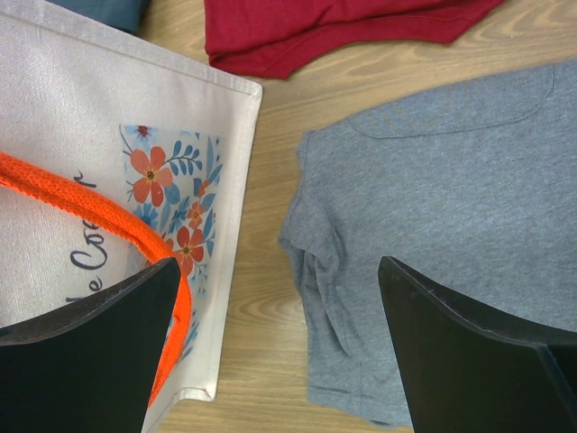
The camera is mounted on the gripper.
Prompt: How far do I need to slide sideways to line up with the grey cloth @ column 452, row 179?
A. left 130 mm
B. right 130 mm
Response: B

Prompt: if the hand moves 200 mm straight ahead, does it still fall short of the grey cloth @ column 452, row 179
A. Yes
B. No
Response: B

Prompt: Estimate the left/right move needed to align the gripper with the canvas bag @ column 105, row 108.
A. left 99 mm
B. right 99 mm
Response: A

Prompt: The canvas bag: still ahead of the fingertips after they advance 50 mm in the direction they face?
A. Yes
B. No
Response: A

